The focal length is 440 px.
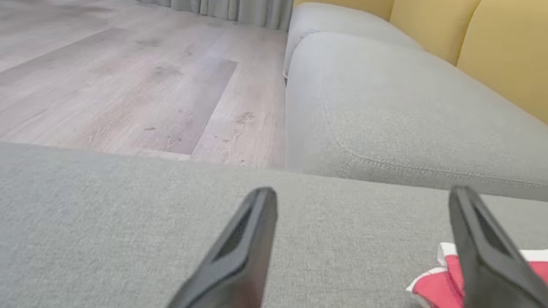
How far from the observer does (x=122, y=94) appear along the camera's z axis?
65.15 inches

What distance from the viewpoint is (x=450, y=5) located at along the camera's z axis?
1710 millimetres

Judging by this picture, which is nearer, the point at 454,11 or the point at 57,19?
the point at 454,11

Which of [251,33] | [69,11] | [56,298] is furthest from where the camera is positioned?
[251,33]

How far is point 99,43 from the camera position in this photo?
89.88 inches

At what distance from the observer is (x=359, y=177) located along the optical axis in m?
0.605

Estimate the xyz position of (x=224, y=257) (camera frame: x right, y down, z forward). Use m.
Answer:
(-0.009, 0.020, 0.085)

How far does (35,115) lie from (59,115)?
0.057 metres

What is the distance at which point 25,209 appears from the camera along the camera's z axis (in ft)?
1.066

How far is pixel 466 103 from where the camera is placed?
2.787 ft

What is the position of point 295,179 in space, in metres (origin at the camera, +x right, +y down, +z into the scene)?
(0.021, 0.025, 0.426)

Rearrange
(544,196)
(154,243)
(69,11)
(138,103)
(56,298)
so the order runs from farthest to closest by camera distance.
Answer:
1. (69,11)
2. (138,103)
3. (544,196)
4. (154,243)
5. (56,298)

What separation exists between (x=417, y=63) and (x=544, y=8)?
37.8cm

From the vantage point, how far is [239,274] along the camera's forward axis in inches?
3.19

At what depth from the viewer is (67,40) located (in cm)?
220.1

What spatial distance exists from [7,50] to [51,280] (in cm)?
196.9

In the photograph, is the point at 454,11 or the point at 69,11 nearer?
the point at 454,11

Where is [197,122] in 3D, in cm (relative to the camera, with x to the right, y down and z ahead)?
(-24.5, -10.5, 152.0)

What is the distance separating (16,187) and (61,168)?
0.148 ft

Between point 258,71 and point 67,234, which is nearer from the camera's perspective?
point 67,234

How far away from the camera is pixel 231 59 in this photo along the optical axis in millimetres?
2401

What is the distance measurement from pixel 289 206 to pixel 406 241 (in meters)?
0.099

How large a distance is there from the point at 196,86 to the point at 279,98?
1.100 feet
